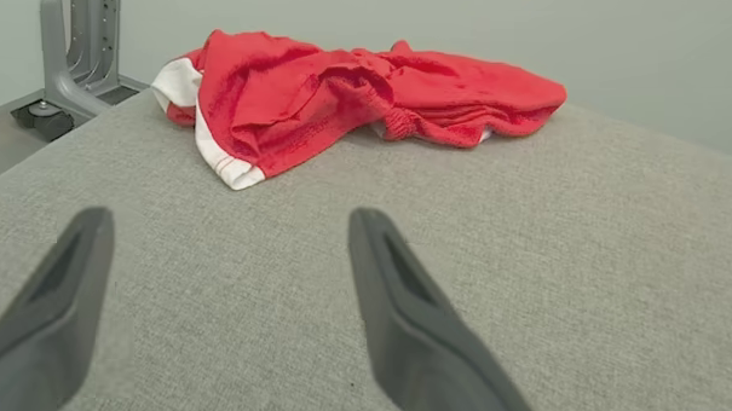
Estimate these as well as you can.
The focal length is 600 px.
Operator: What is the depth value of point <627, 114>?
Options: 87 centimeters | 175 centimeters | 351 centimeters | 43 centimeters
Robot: 87 centimeters
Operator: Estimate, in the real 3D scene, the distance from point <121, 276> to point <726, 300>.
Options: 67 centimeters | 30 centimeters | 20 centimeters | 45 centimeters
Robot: 30 centimeters
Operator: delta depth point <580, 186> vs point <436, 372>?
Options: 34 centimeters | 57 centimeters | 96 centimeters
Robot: 34 centimeters
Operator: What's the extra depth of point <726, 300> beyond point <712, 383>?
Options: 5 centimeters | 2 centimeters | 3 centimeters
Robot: 5 centimeters
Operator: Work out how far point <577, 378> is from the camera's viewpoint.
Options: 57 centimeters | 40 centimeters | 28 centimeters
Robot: 28 centimeters
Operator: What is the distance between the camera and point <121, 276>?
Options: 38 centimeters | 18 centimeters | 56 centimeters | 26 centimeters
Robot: 26 centimeters
